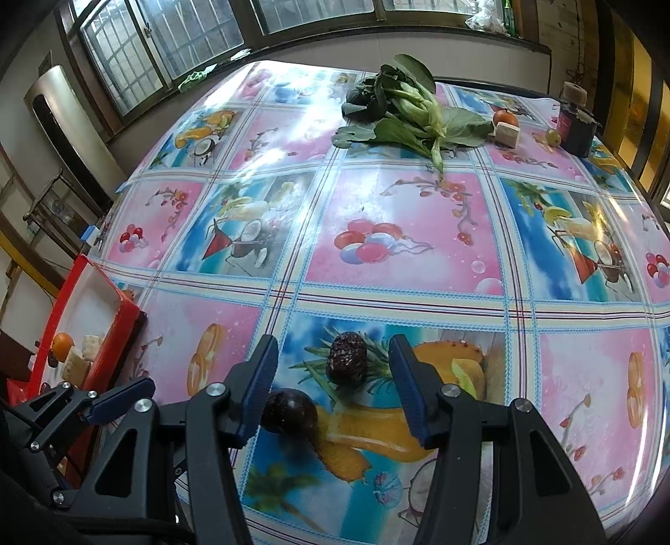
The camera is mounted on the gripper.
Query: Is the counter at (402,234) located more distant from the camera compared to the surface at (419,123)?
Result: No.
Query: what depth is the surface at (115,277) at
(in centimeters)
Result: Approx. 23.5 centimeters.
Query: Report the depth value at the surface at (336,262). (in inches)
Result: Approx. 6.7 inches.
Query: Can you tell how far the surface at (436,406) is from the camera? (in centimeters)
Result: Approx. 7.0 centimeters.
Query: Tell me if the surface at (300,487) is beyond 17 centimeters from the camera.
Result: No.
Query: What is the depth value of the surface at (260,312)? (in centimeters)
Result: Approx. 16.1 centimeters.
